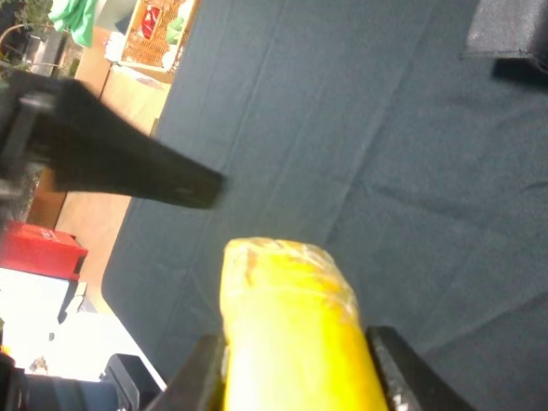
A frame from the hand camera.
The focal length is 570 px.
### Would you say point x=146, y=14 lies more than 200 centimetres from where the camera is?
no

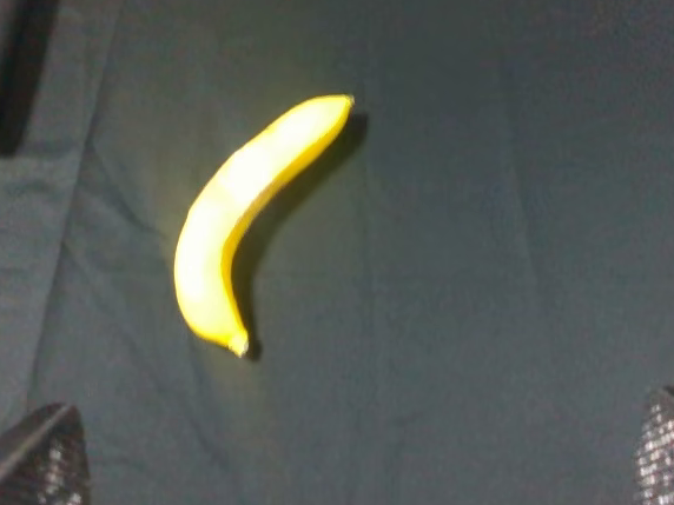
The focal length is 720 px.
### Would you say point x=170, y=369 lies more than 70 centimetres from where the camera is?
no

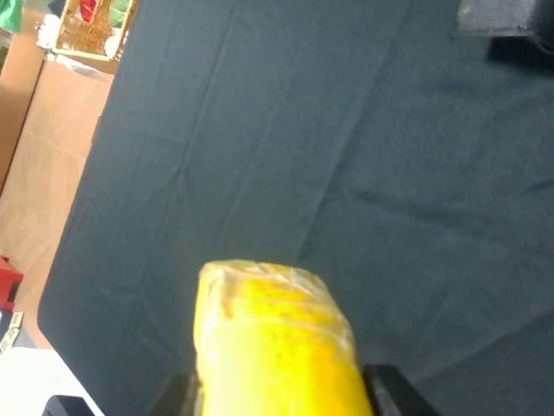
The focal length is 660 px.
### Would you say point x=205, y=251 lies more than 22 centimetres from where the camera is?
yes

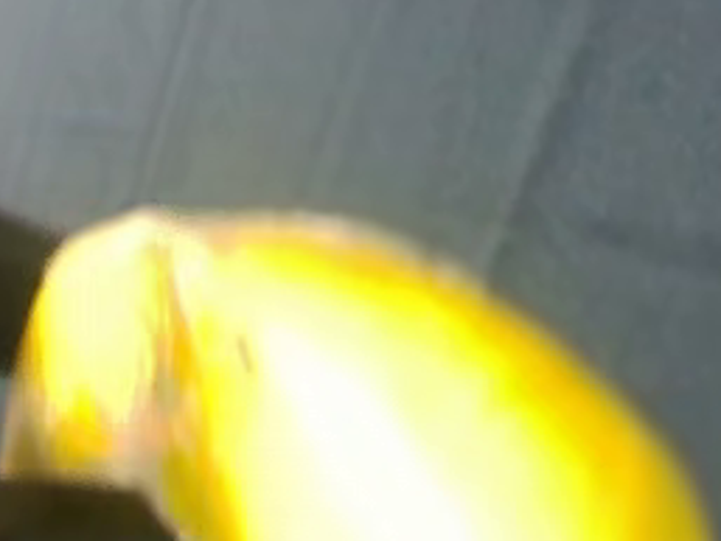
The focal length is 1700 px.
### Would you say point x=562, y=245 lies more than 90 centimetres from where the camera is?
no

